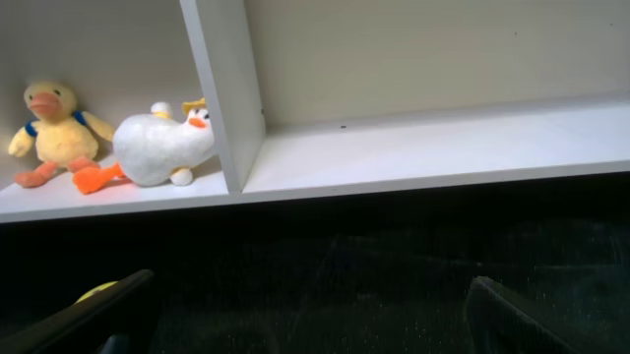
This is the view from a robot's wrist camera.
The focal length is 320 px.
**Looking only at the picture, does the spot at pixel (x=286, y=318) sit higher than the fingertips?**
no

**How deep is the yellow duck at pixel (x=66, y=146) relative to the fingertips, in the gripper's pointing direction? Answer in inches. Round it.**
12

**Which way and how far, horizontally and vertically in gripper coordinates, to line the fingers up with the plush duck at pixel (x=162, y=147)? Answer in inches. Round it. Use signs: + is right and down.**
-6, 2

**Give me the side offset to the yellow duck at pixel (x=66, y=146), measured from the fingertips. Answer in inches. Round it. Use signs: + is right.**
-12

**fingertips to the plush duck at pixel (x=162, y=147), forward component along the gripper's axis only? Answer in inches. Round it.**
9

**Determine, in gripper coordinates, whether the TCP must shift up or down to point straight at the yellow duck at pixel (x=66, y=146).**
down

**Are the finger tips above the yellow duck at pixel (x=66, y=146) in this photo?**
no

